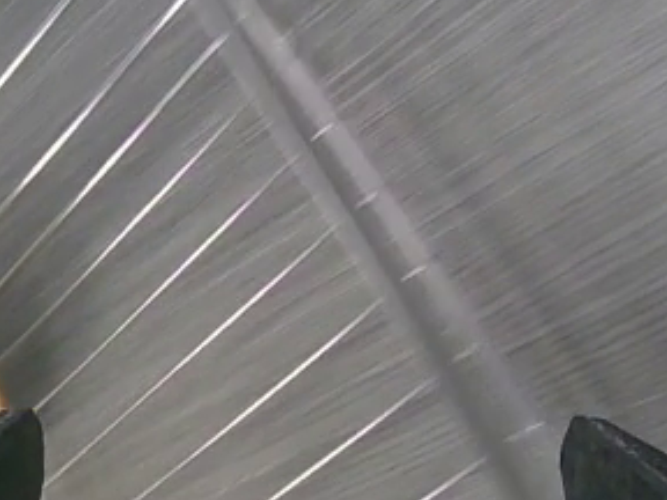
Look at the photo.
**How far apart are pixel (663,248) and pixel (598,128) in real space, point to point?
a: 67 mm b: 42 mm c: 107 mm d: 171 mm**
b

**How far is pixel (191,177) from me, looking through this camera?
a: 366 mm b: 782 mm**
a

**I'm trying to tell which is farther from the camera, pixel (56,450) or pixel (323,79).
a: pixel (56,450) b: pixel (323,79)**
a

